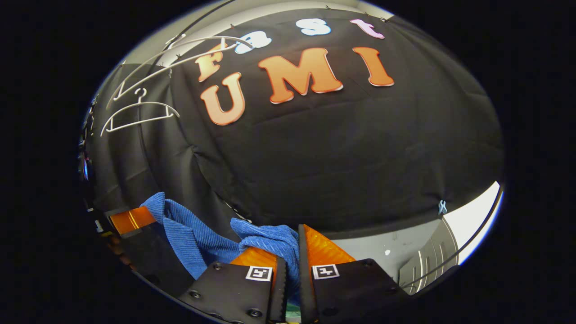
From the lens, pixel (376, 189) is about 30.9 inches away.
Out of pixel (254, 200) and pixel (241, 154), closest to the camera is pixel (241, 154).
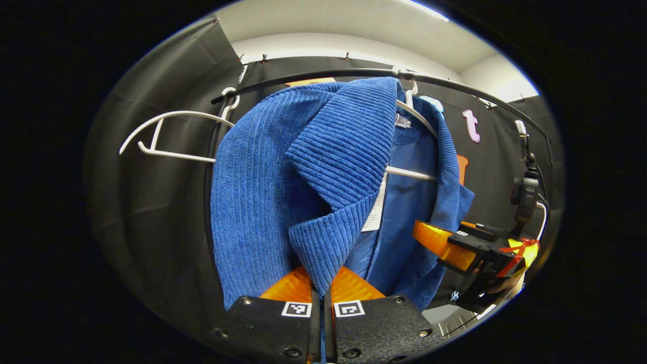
From the lens, pixel (449, 202) is about 6.9 inches away.
Out of pixel (208, 152) and pixel (334, 174), closest to the camera is pixel (334, 174).
